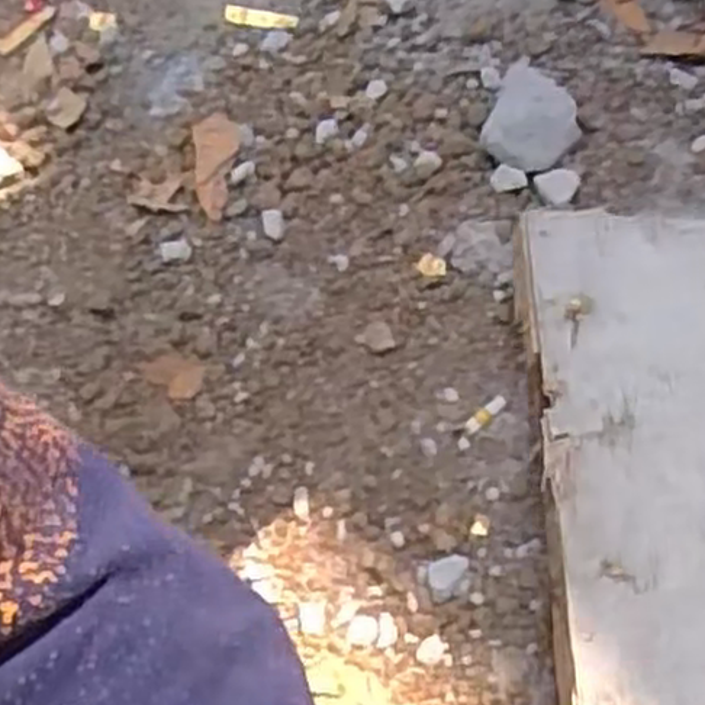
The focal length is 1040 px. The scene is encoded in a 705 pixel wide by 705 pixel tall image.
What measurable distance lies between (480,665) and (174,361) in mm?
285

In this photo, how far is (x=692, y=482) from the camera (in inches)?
23.27

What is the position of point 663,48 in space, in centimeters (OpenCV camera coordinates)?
(24.8, -24.2, 78.6)

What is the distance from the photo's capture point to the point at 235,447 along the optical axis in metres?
0.707

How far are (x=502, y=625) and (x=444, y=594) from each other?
0.039 meters

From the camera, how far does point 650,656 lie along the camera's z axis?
1.813 feet

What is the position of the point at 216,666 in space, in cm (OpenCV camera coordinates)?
(-3.9, 9.4, 34.1)

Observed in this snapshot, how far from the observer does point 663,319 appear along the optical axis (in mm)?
633

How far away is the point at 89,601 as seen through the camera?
0.312 meters

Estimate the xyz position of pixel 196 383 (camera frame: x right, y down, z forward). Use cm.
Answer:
(-10.0, 1.8, 72.6)

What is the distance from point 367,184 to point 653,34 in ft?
0.865

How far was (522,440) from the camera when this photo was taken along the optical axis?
0.674 m

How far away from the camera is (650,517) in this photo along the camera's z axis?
1.902 feet

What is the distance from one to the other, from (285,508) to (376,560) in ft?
0.220

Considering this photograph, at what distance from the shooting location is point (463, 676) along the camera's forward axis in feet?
2.024

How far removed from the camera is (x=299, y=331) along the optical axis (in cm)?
73.5

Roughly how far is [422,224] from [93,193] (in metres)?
0.242
